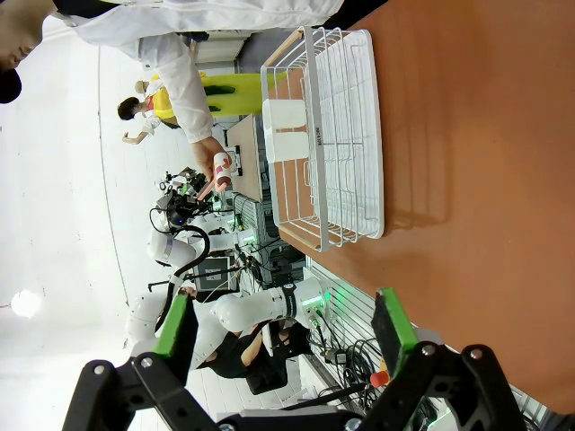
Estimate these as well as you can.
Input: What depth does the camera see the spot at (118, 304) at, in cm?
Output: 425.0 cm
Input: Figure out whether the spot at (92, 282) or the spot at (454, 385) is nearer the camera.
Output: the spot at (454, 385)
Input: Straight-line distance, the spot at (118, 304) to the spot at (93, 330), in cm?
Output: 60.1 cm
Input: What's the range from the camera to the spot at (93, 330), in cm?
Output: 409.0 cm
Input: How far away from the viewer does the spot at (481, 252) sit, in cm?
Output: 40.7 cm
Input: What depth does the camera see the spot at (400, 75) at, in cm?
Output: 51.8 cm
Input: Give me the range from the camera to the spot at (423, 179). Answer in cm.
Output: 51.2 cm
